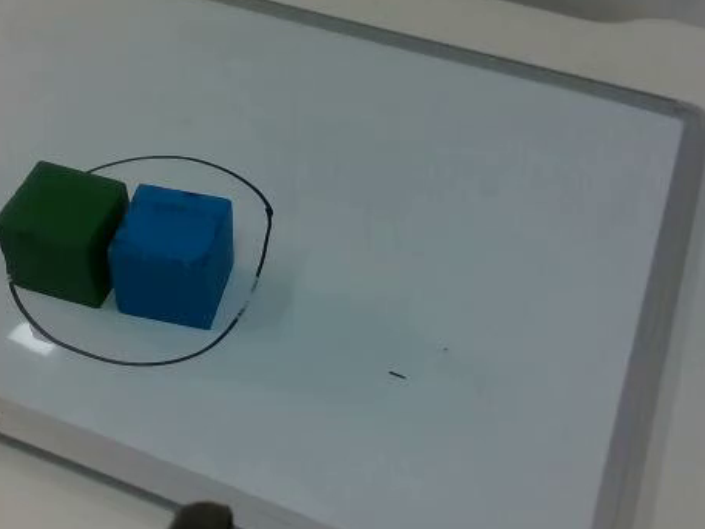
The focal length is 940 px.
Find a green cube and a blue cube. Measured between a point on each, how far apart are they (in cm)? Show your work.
Green cube: at (54, 227), depth ≈ 46.6 cm
Blue cube: at (172, 253), depth ≈ 45.4 cm
Offset in the image plane ≈ 6.1 cm
Depth offset = 46.6 − 45.4 = 1.2 cm
Total distance = √(offset in the image plane² + depth offset²) = √(6.1² + 1.2²) = 6.2 cm
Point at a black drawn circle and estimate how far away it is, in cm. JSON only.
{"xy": [144, 158], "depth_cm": 57.9}
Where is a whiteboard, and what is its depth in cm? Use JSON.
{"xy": [415, 400], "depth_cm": 46.4}
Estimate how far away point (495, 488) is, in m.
0.434
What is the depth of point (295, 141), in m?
0.591
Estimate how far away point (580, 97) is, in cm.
62.4
